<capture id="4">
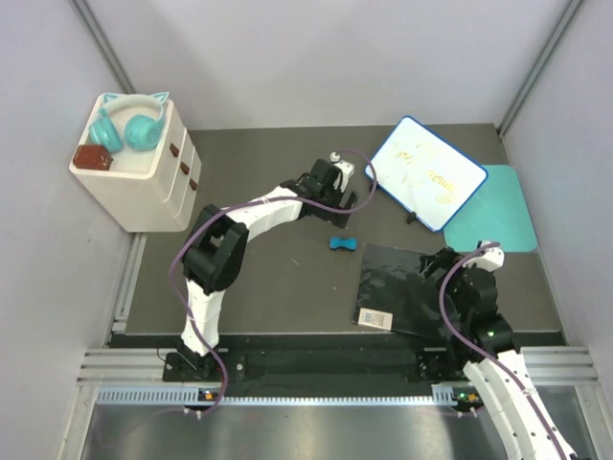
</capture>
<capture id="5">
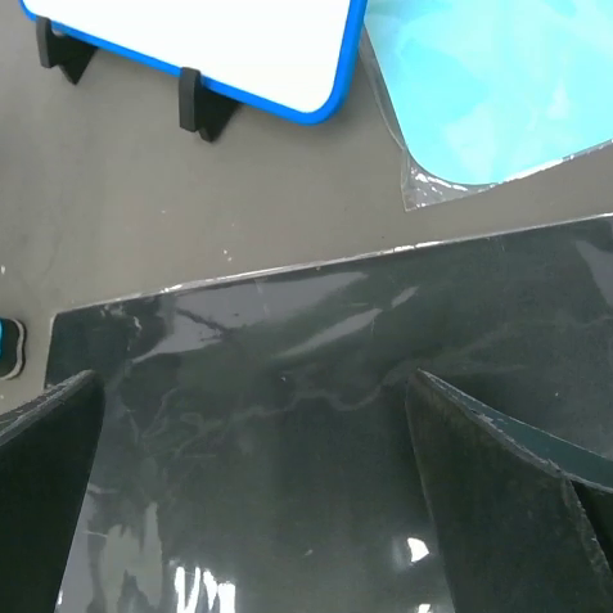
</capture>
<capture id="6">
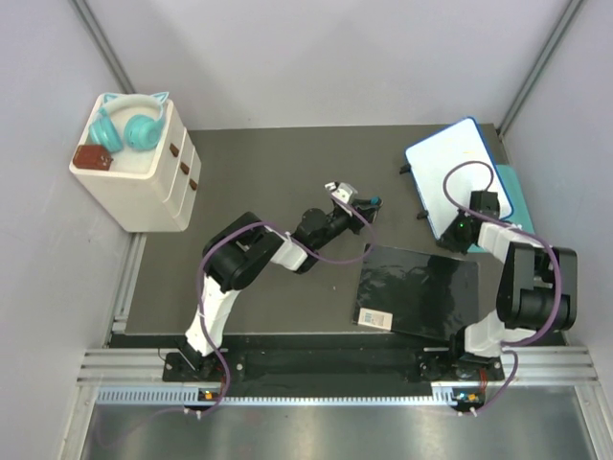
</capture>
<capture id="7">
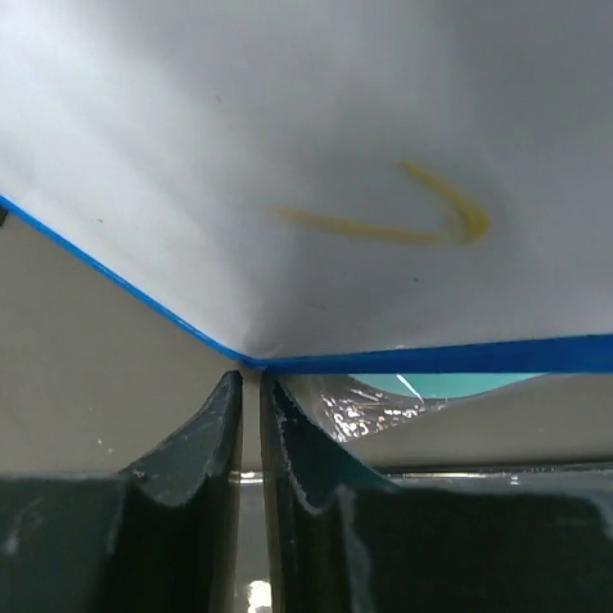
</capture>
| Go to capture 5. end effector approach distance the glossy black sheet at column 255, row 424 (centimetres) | 2.8 |
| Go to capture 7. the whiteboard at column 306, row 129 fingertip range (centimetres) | 7.3 |
